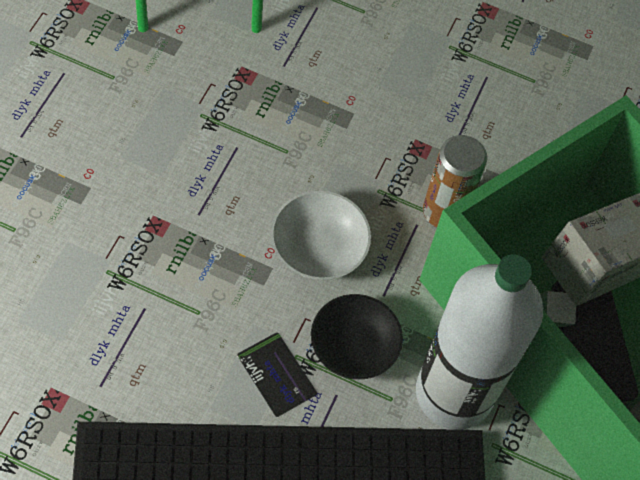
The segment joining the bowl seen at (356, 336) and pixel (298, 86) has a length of 0.34 meters.
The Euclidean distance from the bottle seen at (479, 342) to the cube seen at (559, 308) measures 0.22 meters.
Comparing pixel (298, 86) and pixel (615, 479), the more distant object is pixel (298, 86).
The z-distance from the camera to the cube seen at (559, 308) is 1.35 meters.
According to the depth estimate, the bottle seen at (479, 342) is 1.16 meters from the camera.
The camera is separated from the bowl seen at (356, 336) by 1.40 meters.
